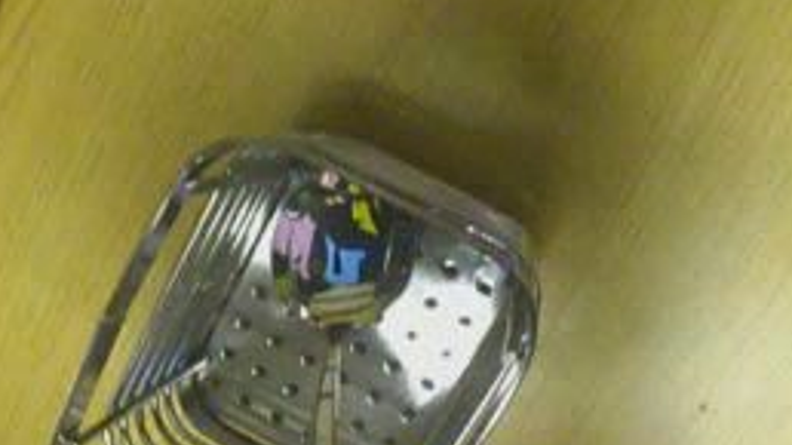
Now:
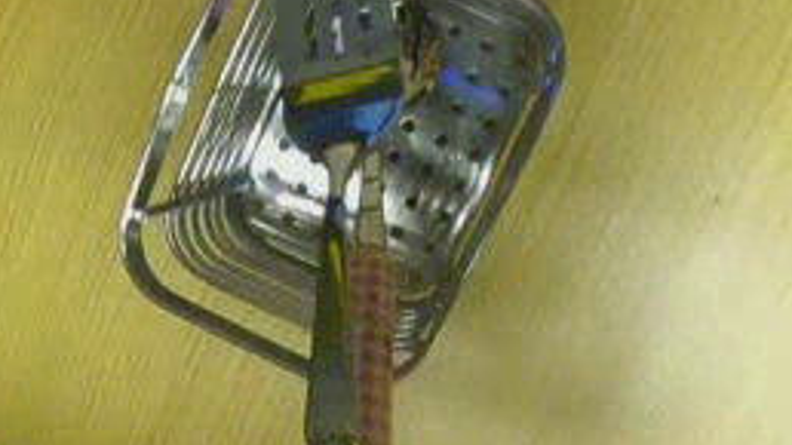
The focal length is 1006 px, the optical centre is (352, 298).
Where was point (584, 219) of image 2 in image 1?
[571, 409]
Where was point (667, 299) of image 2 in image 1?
out of view
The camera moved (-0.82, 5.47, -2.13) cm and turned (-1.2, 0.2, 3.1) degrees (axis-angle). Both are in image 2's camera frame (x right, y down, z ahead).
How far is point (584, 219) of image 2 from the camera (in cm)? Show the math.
Match in image 1: (571, 409)
Lens distortion: too large to triangulate
Estimated depth: about 30.3 cm
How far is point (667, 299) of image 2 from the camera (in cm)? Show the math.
Match in image 1: out of view, so can't triangulate
Estimated depth: about 30.4 cm
